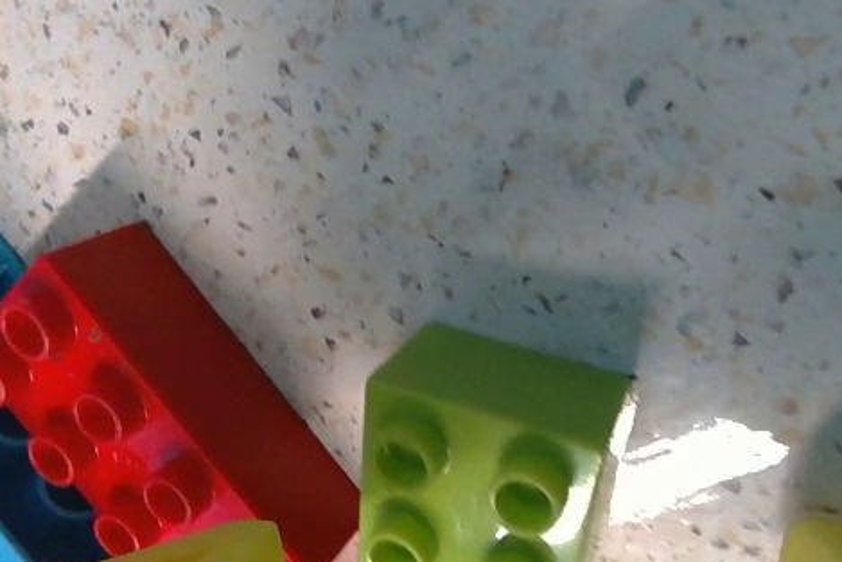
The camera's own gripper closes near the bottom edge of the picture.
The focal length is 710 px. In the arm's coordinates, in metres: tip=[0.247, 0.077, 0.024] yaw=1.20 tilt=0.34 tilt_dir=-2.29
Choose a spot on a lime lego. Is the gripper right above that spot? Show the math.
Lime lego: pixel (483, 546)
Spot straight below the gripper: (530, 555)
Error right in the image ≈ -0.006 m
Error up in the image ≈ 0.001 m
Image right, in the arm's axes = (cos(yaw), sin(yaw)) = (cos(1.20), sin(1.20)) = (0.362, 0.932)
Image up, in the arm's axes = (-sin(yaw), cos(yaw)) = (-0.932, 0.362)
Move = error right · image right + error up · image up = -0.006 · (0.362, 0.932) + 0.001 · (-0.932, 0.362) = (-0.003, -0.005) m
Goal = tip + move = (0.247, 0.077) + (-0.003, -0.005) = (0.244, 0.072) m
Distance to move = √((-0.003)² + (-0.005)²) = 0.006 m
Lined up (within 0.02 m)? 0.006 < 0.02, so yes
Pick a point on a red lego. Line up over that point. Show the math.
Red lego: pixel (142, 397)
Spot straight below the gripper: (530, 555)
Error right in the image ≈ -0.060 m
Error up in the image ≈ 0.015 m
Image right, in the arm's axes = (cos(yaw), sin(yaw)) = (cos(1.20), sin(1.20)) = (0.362, 0.932)
Image up, in the arm's axes = (-sin(yaw), cos(yaw)) = (-0.932, 0.362)
Move = error right · image right + error up · image up = -0.060 · (0.362, 0.932) + 0.015 · (-0.932, 0.362) = (-0.036, -0.050) m
Goal = tip + move = (0.247, 0.077) + (-0.036, -0.050) = (0.211, 0.027) m
Distance to move = √((-0.036)² + (-0.050)²) = 0.062 m
Lined up before the move (within 0.02 m)? 0.062 ≥ 0.02, so no
